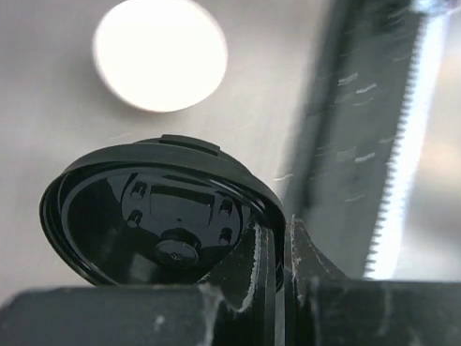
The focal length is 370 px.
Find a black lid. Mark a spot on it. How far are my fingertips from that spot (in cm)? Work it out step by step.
Where the fingertips would meet: pixel (277, 223), depth ≈ 14.9 cm
Black lid: pixel (152, 211), depth ≈ 15.1 cm
Ahead = object depth - fingertip depth = 15.1 - 14.9 = 0.2 cm
Right of the fingertips ≈ -5.1 cm
Down from the fingertips ≈ -0.5 cm
Distance = √(ahead² + right² + down²) = √(0.2² + (-5.1)² + (-0.5)²) = 5.1 cm
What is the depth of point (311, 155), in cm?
44.0
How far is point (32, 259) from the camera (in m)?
0.320
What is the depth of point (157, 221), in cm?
15.4
